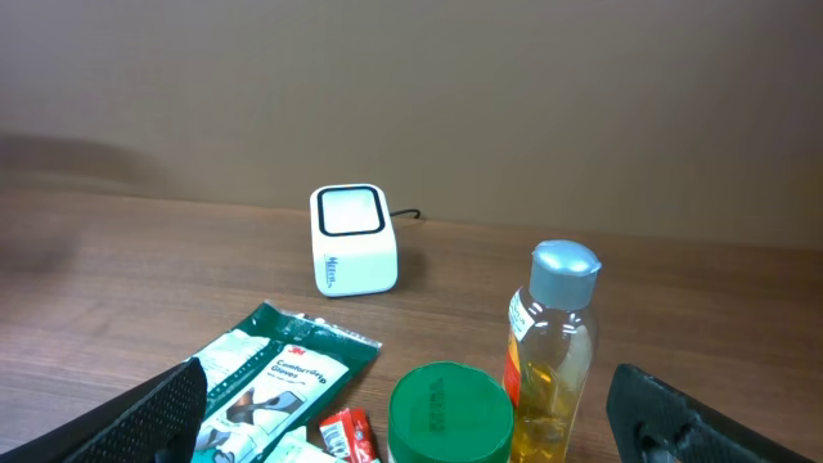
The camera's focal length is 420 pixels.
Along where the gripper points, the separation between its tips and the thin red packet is 0.135 meters.
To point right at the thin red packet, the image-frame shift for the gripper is down.
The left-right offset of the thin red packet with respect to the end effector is 0.045 meters to the left.
